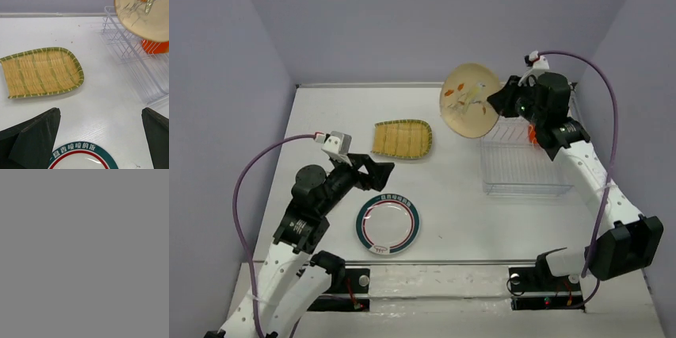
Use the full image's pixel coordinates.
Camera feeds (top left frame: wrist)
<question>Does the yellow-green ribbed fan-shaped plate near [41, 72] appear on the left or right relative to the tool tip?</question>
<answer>left</answer>
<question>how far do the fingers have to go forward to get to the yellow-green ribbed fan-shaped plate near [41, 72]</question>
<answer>about 24 cm</answer>
